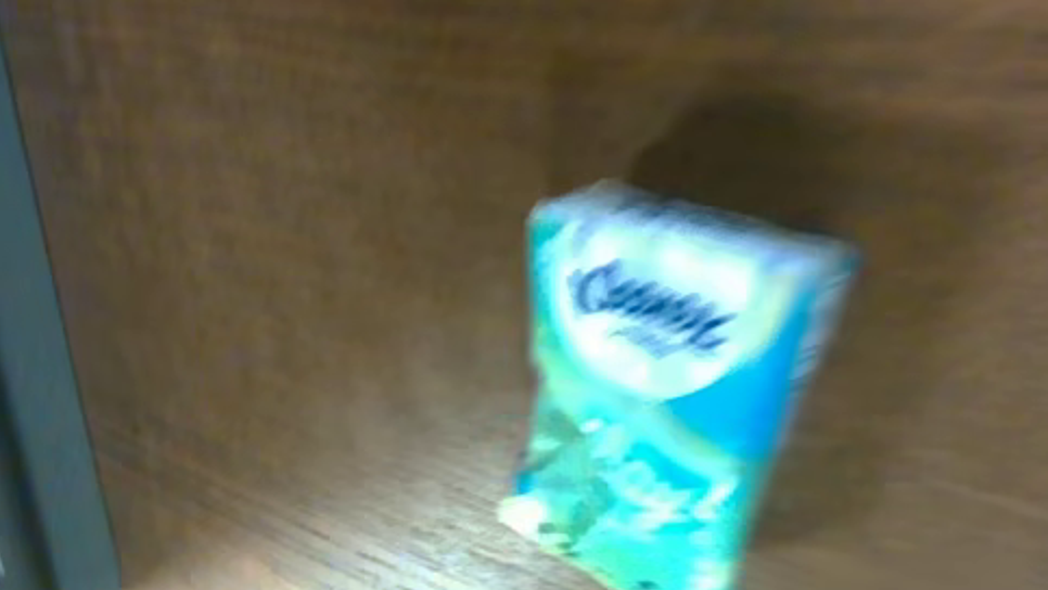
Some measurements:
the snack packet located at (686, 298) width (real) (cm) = 4.7
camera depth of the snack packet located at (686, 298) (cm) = 11.2
